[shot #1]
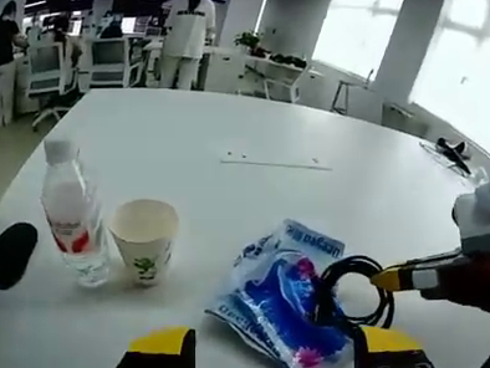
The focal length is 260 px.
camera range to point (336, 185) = 57 cm
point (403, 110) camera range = 247 cm
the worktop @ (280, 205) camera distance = 46 cm
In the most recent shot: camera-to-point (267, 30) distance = 577 cm
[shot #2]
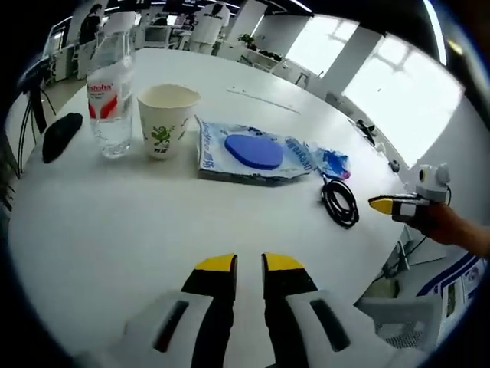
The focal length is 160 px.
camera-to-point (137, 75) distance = 30 cm
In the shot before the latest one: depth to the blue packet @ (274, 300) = 26 cm
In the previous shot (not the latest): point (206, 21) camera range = 227 cm
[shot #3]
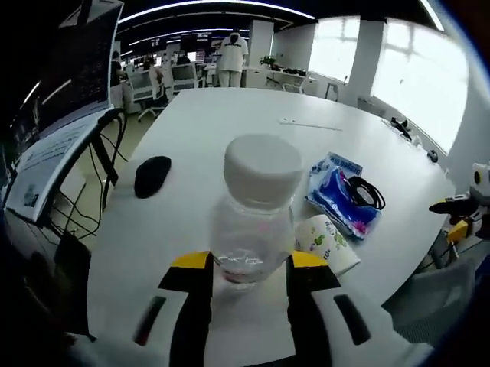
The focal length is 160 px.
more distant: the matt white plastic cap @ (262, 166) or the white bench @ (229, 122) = the white bench
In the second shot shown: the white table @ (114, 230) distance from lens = 11 cm
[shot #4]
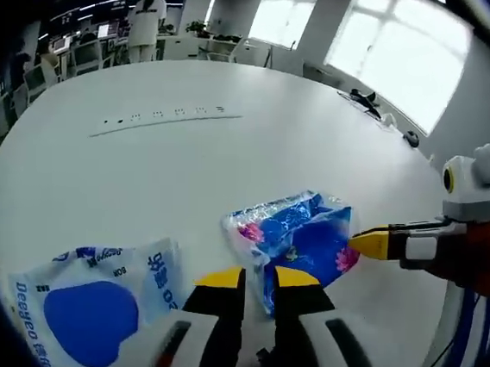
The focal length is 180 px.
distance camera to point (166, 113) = 30 cm
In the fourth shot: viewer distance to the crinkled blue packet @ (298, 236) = 16 cm
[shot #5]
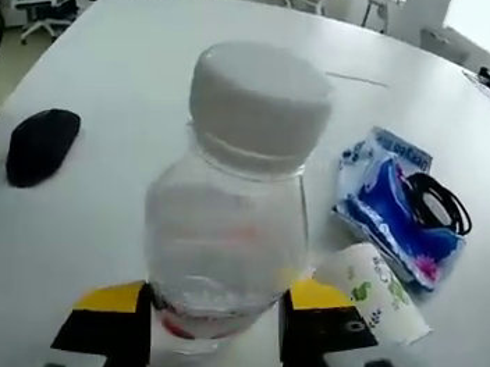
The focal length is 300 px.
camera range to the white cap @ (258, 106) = 5 cm
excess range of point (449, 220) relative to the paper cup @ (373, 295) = 14 cm
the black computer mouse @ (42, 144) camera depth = 22 cm
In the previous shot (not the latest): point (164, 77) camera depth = 44 cm
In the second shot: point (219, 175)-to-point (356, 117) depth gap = 187 cm
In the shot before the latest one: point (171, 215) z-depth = 17 cm
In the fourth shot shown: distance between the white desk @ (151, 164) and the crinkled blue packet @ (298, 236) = 19 cm
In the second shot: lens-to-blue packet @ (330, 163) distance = 37 cm
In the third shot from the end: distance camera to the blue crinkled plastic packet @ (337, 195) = 26 cm
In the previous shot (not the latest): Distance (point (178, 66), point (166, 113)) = 42 cm
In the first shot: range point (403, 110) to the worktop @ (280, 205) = 278 cm
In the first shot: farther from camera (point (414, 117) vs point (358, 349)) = point (414, 117)
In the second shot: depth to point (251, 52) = 254 cm
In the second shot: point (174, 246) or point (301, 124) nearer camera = point (174, 246)
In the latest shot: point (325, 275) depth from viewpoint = 19 cm
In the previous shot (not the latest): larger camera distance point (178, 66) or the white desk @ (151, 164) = point (178, 66)
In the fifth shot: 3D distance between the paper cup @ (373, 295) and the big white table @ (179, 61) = 43 cm
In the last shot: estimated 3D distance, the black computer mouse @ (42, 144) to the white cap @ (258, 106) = 25 cm
